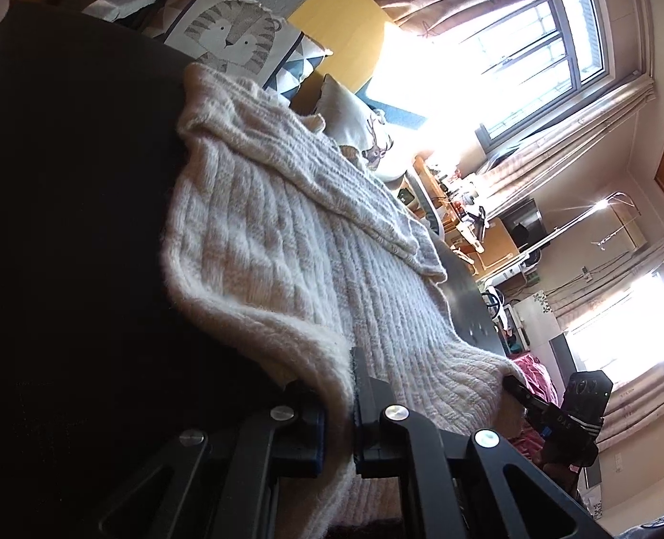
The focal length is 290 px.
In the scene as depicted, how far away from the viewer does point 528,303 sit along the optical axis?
2.705 metres

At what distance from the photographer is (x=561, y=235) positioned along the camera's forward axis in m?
2.555

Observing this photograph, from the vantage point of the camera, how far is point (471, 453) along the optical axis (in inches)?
2.41

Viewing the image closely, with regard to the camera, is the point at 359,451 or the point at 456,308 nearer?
the point at 359,451

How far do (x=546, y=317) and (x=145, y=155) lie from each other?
11.272 feet

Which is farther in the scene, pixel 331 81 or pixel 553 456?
pixel 331 81

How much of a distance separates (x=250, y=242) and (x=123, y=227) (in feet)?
0.303

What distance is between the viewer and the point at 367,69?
859 mm

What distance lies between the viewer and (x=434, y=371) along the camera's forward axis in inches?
12.06

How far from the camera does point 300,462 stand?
2.56 inches

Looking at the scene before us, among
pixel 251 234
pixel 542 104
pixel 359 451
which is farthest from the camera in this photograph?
pixel 542 104

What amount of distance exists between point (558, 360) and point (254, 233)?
335.7cm

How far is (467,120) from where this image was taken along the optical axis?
148.0 cm

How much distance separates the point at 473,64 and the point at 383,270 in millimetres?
1620

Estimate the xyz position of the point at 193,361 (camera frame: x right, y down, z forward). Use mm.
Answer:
(-77, 50, 144)

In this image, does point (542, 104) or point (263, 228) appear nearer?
point (263, 228)

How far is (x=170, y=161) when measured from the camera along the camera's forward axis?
0.659 feet

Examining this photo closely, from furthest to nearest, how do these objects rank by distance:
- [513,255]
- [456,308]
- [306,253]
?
1. [513,255]
2. [456,308]
3. [306,253]

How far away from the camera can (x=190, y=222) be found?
0.567 feet

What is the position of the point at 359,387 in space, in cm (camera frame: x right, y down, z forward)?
(0.9, 4.0, 9.5)

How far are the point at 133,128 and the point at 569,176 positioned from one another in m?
3.018

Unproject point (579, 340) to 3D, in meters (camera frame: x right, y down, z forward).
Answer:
(2.714, 0.759, 2.290)

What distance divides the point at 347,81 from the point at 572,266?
311.4 centimetres
